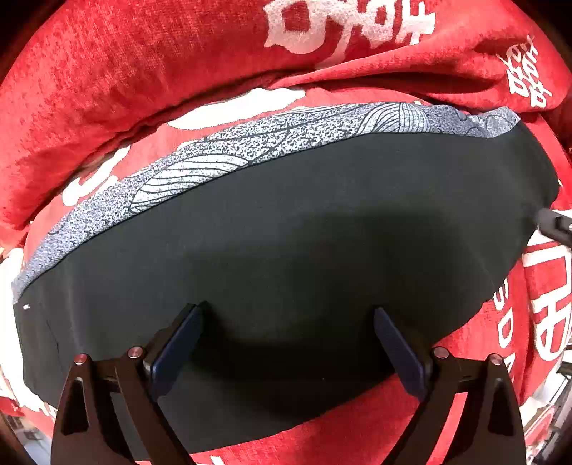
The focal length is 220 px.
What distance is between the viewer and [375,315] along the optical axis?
107 mm

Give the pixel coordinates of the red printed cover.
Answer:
(107, 72)

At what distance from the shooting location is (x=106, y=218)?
0.14 metres

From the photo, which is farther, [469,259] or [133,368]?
[469,259]

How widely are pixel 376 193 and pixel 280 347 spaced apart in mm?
109

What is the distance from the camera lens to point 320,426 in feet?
0.31

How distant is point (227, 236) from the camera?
5.04 inches

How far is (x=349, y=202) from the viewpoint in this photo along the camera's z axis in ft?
0.43

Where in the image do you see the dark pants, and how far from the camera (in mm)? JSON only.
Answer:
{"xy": [286, 233], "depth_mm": 127}

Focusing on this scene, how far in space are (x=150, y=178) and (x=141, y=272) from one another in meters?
0.07

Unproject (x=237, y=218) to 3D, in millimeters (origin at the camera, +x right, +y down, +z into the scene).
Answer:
(-29, -15, 131)

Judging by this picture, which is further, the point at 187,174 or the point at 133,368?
the point at 187,174

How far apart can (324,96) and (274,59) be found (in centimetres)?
5.7

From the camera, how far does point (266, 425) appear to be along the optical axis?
9.7 cm

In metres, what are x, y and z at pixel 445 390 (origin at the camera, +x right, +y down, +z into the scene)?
(0.051, 0.047, 0.045)

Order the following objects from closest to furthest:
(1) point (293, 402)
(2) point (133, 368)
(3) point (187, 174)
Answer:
1. (2) point (133, 368)
2. (1) point (293, 402)
3. (3) point (187, 174)

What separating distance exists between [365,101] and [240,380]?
238 millimetres

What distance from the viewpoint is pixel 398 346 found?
79 mm

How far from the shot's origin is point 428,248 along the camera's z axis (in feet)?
0.40
